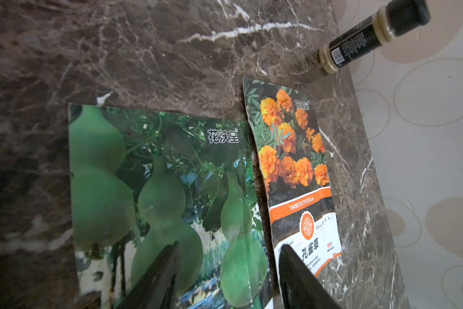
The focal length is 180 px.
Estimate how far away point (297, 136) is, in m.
0.191
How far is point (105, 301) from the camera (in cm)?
8.1
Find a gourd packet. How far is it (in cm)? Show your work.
Location: (162, 178)
Edges: (72, 212), (257, 207)
Apparent span = sqrt((257 - 72)**2 + (212 - 207)**2) = 185 px
Real span ~ 10.9 cm
Distance = focal length * real span / apparent span = 180 * 10.9 / 185 = 10.6 cm
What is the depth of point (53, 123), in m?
0.080
